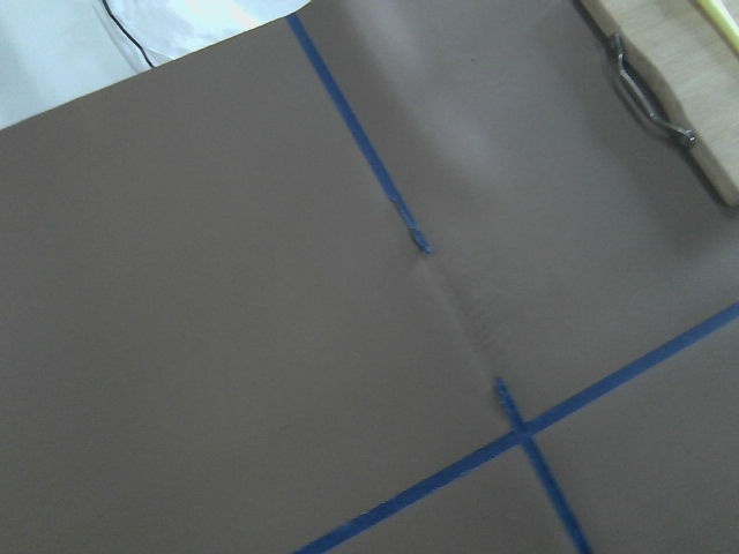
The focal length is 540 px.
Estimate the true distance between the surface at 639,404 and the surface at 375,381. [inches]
7.5 in.
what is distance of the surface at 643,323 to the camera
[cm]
40.0 cm.
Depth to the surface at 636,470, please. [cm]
37.1 cm.
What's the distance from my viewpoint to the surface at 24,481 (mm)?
325 mm.
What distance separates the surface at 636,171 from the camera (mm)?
432 mm.
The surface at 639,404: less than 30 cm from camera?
No.
